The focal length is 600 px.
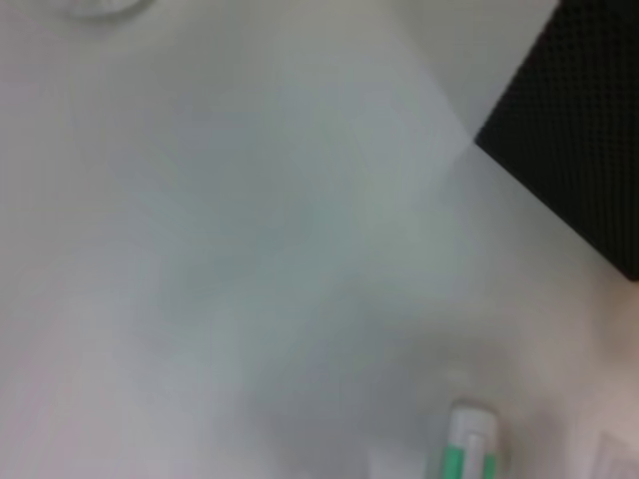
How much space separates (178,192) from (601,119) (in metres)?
0.136

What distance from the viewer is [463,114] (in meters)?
0.212

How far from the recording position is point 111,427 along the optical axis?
8.01 inches

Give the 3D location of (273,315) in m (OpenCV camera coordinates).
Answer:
(-0.018, 0.026, 0.206)

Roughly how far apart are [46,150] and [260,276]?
3.49 inches

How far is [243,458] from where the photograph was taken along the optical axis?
201 millimetres

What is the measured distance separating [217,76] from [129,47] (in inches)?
1.32

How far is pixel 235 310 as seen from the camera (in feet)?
0.678

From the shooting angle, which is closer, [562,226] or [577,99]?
[577,99]

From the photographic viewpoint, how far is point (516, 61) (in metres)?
0.214

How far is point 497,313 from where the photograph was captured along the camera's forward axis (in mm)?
203

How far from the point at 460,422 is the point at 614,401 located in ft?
0.165

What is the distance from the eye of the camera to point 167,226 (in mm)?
211

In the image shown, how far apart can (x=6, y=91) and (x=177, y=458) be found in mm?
143

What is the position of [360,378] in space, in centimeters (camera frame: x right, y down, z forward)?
(1.2, 4.6, 20.2)

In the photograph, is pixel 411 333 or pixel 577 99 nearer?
pixel 577 99

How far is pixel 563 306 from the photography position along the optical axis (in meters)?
0.203

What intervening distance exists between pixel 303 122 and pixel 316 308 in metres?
0.066

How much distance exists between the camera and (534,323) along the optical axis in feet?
0.664

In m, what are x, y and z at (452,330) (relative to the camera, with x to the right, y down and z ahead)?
(0.042, 0.030, 0.203)
